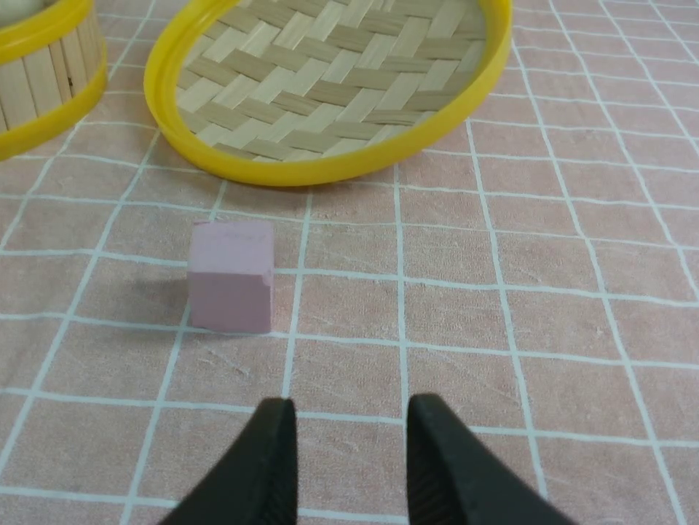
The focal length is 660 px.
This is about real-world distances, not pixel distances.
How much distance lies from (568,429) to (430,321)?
0.073 m

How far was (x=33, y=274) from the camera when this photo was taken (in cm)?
30.2

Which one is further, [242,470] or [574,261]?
[574,261]

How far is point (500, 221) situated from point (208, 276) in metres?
0.171

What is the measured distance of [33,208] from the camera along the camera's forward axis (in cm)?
33.8

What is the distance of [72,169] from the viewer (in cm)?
36.5

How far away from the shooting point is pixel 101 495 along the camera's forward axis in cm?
22.5

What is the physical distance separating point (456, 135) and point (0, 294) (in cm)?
27.9

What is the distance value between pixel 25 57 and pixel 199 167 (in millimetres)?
108

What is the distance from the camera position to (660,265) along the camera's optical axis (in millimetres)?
346

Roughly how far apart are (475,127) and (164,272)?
23.1 centimetres

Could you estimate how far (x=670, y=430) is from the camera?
26.8 centimetres

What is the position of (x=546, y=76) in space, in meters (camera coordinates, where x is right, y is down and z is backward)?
(0.146, -0.138, -0.501)

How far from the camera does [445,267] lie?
330 millimetres

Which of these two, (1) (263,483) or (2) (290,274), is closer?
(1) (263,483)

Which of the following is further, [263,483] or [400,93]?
[400,93]

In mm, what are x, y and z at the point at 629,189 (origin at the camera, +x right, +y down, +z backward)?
(164, -42, -396)

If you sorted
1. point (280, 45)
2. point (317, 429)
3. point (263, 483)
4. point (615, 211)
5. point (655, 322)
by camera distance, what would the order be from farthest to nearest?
1. point (280, 45)
2. point (615, 211)
3. point (655, 322)
4. point (317, 429)
5. point (263, 483)

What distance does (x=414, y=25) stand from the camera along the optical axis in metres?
0.434

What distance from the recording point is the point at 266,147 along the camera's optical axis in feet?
1.253

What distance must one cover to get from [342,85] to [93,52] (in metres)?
0.159

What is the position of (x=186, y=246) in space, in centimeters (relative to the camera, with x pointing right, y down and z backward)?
(-8.1, -0.8, -32.6)

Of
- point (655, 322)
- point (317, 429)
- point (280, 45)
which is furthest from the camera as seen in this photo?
point (280, 45)
